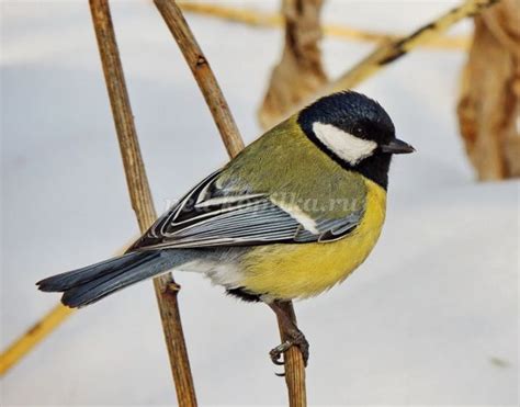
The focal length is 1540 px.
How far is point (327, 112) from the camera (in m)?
0.535
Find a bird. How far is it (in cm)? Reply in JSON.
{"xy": [270, 216], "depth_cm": 51.8}
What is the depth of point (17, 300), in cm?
65.8
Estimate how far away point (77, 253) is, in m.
0.676
